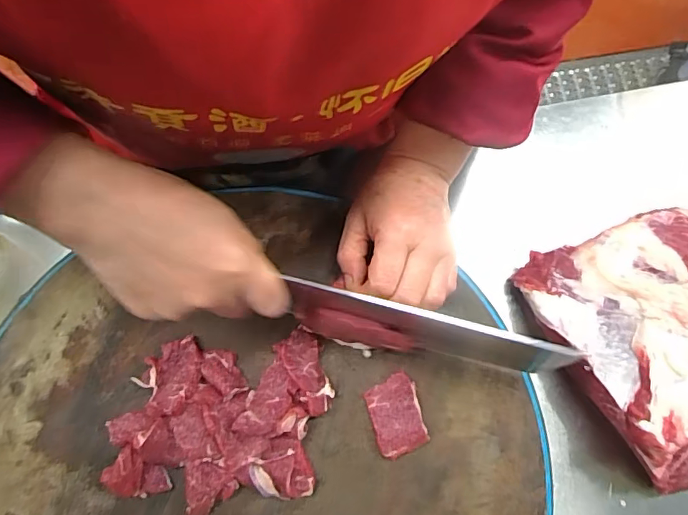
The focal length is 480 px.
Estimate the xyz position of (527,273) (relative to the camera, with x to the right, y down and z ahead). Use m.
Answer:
(0.152, 0.013, 0.397)

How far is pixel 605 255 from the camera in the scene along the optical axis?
0.375 metres

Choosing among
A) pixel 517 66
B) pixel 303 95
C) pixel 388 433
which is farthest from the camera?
pixel 388 433

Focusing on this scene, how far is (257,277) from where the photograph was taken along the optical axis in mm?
268

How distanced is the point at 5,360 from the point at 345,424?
244 mm

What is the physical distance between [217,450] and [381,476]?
11.3cm

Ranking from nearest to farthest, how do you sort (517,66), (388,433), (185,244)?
(185,244) < (517,66) < (388,433)

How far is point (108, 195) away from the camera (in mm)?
235

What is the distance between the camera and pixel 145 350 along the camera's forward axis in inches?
13.49

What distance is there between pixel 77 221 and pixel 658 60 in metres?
1.483

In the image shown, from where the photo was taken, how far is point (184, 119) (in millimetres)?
232

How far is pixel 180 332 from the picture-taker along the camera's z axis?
348 millimetres

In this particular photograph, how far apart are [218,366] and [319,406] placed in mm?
76

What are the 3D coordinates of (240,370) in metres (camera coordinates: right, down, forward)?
(-0.074, 0.081, 0.342)

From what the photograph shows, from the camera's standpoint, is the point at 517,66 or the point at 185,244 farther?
the point at 517,66

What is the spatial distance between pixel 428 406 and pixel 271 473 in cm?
11.7

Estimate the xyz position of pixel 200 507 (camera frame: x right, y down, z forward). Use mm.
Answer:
(-95, 166, 317)

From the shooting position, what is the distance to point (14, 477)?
322mm

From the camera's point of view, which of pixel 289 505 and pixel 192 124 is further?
pixel 289 505

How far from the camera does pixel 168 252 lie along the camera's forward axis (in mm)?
244

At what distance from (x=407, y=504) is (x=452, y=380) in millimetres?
89

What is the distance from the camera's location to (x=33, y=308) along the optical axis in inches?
13.57

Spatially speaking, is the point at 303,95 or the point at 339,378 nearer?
the point at 303,95
